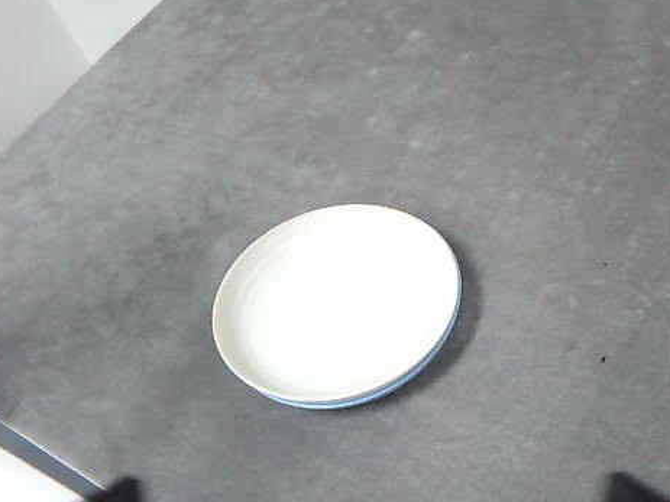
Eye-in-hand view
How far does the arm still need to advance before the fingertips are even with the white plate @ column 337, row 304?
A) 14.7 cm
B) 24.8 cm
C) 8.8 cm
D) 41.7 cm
D
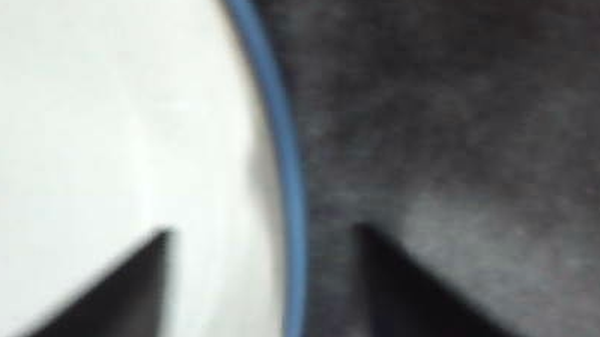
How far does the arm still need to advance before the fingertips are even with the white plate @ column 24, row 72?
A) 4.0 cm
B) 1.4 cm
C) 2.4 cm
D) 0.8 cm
A
